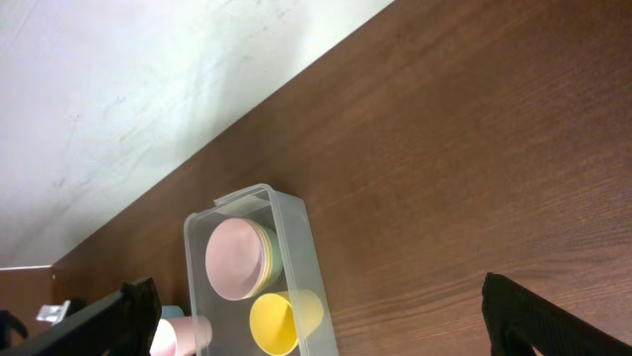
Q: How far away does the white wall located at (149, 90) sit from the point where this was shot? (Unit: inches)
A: approx. 19.4 inches
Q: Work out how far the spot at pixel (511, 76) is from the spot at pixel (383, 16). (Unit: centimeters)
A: approx. 21.0 centimeters
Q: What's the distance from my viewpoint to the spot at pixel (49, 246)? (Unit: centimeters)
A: approx. 87.1 centimeters
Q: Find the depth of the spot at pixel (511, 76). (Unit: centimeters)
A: approx. 38.3 centimeters
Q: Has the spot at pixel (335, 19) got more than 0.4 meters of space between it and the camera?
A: yep
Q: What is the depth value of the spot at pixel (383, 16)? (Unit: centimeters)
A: approx. 49.0 centimeters
